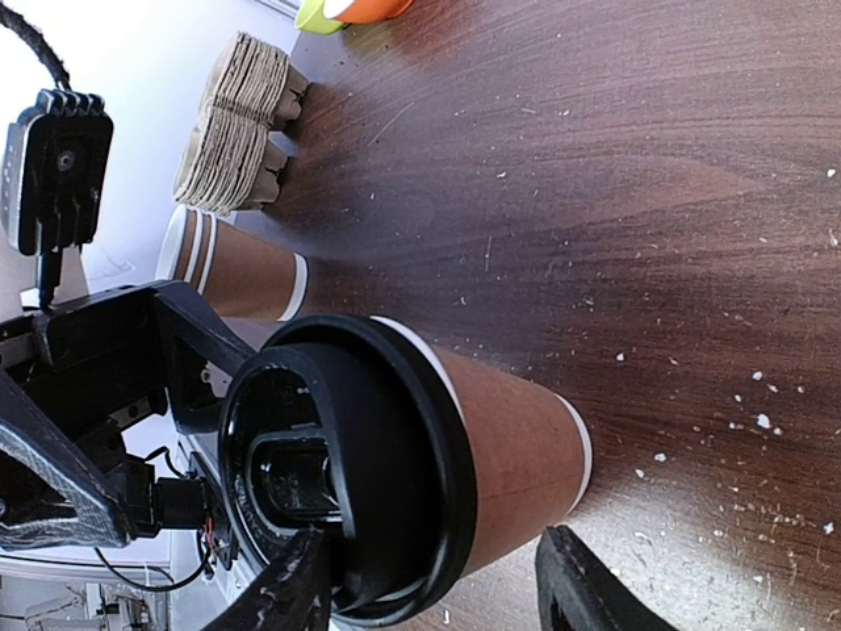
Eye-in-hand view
<question>If someone looks at this photo as it is, which side, right or left, should they search for the cup?
[A] left
[B] right</question>
<answer>A</answer>
<question>Is a left pan the correct fix for the cup being off-centre?
[A] yes
[B] no</question>
<answer>A</answer>
<question>With +z pointing forward from the camera, does the cup have the lesser z coordinate compared with the black lid?
[A] yes
[B] no</question>
<answer>B</answer>
<question>Switching sharp focus from the black lid to the cup, should the focus distance move nearer or farther?
[A] nearer
[B] farther</question>
<answer>B</answer>
